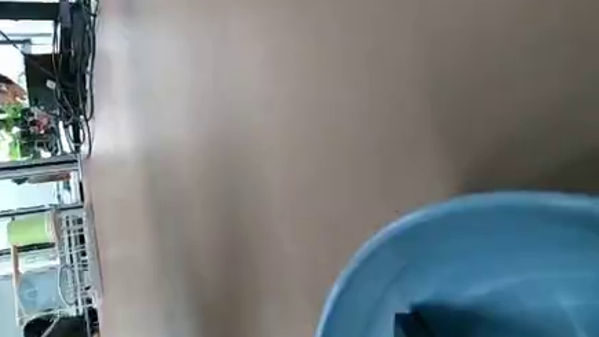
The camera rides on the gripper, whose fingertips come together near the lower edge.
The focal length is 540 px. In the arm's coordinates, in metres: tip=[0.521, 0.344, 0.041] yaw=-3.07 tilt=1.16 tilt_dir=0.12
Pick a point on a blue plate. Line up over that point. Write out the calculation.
Blue plate: pixel (557, 299)
Where the gripper would land: (385, 292)
Gap right in the image ~ 0.064 m
Gap up in the image ~ 0.025 m
Image right, in the arm's axes = (cos(yaw), sin(yaw)) = (cos(-3.07), sin(-3.07)) = (-0.997, -0.072)
Image up, in the arm's axes = (-sin(yaw), cos(yaw)) = (0.072, -0.997)
Move = gap right * image right + gap up * image up = 0.064 * (-0.997, -0.072) + 0.025 * (0.072, -0.997) = (-0.062, -0.030) m
New position = tip + move = (0.521, 0.344) + (-0.062, -0.030) = (0.459, 0.314) m
Length of the move = sqrt((-0.062)**2 + (-0.030)**2) = 0.069 m
Lined up before moving (within 0.02 m)? 0.069 >= 0.02, so no
